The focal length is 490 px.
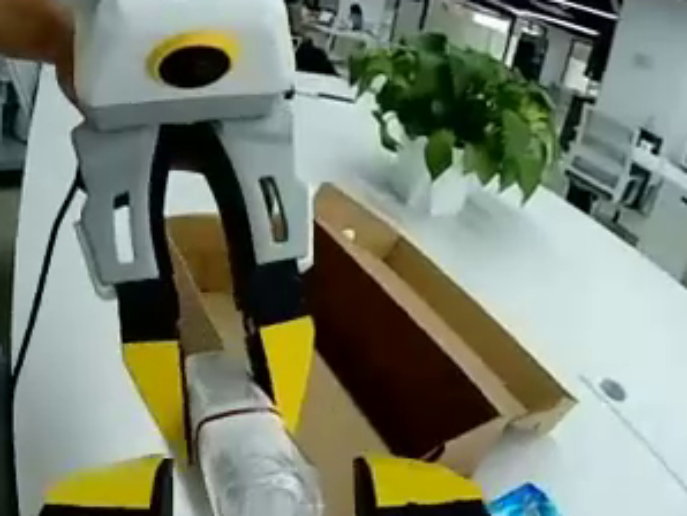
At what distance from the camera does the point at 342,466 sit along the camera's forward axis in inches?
13.34

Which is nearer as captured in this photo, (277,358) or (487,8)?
(277,358)

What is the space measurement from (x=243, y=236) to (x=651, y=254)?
3297mm

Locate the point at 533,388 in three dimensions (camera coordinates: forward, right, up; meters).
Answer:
(0.437, 0.188, -0.125)

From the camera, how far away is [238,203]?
180mm

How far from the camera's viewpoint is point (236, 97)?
15.7 centimetres

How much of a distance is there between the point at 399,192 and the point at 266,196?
69.2 centimetres

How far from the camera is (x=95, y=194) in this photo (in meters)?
0.16

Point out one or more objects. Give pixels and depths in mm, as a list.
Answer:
- potted plant (457, 116): 704 mm
- open shoe box (411, 360): 372 mm

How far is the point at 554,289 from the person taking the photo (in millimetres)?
697

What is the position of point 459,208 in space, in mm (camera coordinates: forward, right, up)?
(856, 211, 87)

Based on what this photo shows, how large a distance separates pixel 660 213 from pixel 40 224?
128.61 inches

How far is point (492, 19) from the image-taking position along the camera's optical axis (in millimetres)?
5767

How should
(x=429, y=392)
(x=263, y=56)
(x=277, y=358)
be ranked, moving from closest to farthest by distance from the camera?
(x=263, y=56) → (x=277, y=358) → (x=429, y=392)

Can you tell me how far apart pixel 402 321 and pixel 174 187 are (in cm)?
44.1

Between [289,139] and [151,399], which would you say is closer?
[151,399]

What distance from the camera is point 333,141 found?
105.8 centimetres

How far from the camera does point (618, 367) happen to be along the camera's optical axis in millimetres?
555
